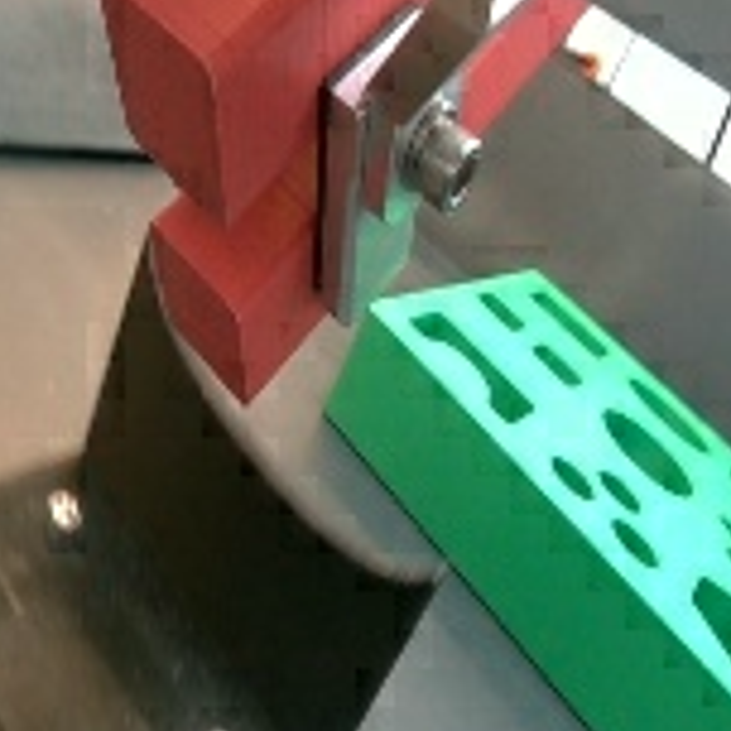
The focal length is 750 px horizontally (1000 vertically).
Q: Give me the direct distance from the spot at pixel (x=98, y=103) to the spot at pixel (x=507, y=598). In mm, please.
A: 305 millimetres.
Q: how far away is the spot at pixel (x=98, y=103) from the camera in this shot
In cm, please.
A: 42.7 centimetres.
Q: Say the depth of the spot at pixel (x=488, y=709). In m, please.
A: 0.299 metres.
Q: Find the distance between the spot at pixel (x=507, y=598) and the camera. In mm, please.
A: 336 millimetres.
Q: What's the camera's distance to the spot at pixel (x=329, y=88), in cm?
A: 11.6 centimetres.
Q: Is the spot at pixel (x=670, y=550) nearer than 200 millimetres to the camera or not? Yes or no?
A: No.
